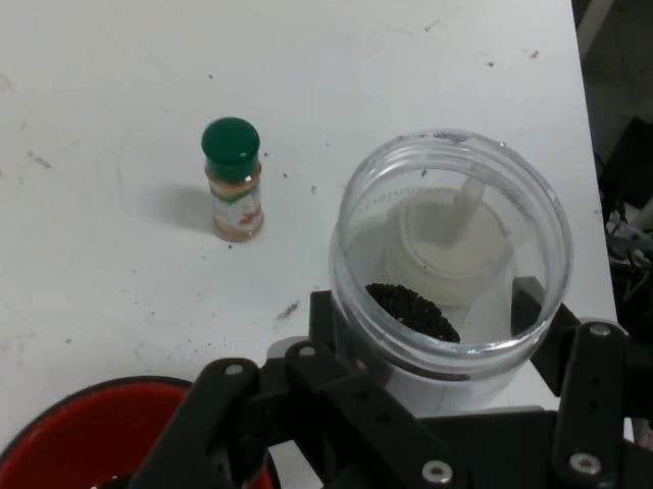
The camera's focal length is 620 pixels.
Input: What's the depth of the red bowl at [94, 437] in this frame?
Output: Approx. 34.8 cm
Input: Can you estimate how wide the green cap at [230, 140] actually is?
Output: Approx. 3.4 cm
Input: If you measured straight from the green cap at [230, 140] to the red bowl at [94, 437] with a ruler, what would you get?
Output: Approx. 19.0 cm
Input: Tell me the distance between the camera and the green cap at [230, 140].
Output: Approx. 38.4 cm
